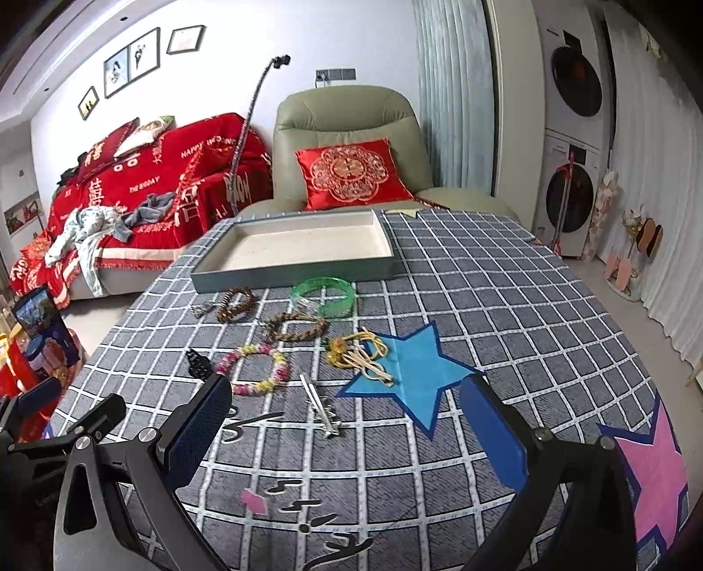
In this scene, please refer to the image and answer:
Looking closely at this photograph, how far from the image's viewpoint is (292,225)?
519mm

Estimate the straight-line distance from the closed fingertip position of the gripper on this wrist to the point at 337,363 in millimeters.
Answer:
116

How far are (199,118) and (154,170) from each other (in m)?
0.493

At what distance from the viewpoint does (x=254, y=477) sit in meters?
0.159

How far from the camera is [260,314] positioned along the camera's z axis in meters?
0.316

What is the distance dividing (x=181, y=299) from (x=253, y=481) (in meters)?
0.304

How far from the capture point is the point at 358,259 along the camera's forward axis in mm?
339

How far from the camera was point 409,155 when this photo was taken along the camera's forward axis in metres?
1.137

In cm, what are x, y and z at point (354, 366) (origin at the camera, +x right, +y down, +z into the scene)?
(1.0, 6.1, 24.3)

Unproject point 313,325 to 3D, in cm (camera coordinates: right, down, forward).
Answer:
(-3.3, 2.8, 29.6)

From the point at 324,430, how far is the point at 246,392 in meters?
0.080

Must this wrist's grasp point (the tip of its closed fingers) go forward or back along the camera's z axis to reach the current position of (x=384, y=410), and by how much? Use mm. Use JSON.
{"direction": "forward", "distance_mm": 76}

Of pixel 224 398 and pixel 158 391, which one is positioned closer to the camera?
pixel 224 398

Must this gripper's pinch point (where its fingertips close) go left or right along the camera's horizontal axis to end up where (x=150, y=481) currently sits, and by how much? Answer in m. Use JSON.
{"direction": "left", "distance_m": 0.050}

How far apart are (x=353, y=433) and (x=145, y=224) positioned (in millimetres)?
1421

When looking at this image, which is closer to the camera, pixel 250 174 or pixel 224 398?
pixel 224 398

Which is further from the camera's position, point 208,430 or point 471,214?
point 471,214

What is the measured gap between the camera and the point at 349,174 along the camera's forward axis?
97.6 cm

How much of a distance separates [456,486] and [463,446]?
3.4 cm

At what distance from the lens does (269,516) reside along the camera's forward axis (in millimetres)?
134

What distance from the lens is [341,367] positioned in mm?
244

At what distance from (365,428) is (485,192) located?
117.5 centimetres

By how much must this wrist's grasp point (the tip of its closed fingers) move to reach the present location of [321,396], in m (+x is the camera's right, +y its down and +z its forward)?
(-0.020, 0.045, 0.087)

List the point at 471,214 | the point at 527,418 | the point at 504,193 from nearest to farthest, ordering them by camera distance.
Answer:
the point at 527,418
the point at 471,214
the point at 504,193

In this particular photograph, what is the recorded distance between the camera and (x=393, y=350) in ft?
0.847

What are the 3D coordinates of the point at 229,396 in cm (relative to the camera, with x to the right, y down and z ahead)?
(-4.8, 4.1, 10.2)

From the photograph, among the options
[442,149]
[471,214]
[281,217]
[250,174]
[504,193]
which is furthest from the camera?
[250,174]
